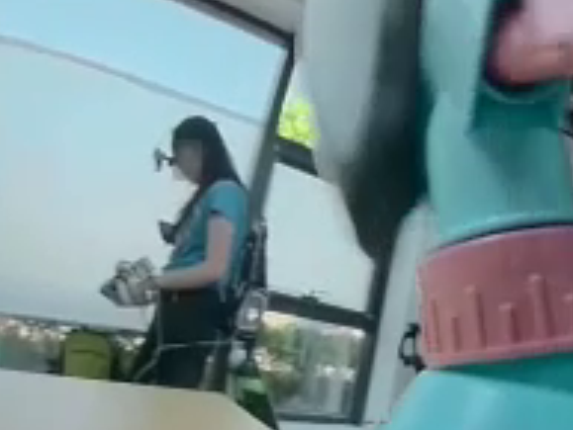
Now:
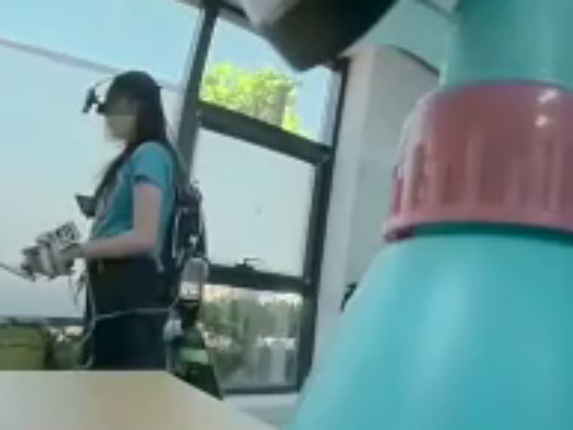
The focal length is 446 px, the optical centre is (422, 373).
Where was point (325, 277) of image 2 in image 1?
[386, 315]
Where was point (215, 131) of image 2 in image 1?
[291, 166]
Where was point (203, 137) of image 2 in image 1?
[279, 172]
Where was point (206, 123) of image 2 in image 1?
[283, 157]
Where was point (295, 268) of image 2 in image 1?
[359, 303]
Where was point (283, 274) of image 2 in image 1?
[347, 308]
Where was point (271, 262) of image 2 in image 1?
[336, 296]
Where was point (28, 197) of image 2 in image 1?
[110, 214]
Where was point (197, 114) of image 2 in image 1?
[275, 149]
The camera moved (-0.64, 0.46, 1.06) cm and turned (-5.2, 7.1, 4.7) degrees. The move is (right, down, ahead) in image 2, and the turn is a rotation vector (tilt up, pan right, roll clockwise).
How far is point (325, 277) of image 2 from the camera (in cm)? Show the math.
In image 1: (386, 315)
Lens distortion: small
Without the rotation = (386, 315) rotated by (5.2, -7.1, -4.7) degrees = (322, 277)
Shift in x = 322 - 325 = -3 px, too small to triangulate
Estimated depth ~ 266.6 cm
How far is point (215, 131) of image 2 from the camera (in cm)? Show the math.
In image 1: (291, 166)
Lens distortion: too large to triangulate
Estimated depth ~ 207.1 cm
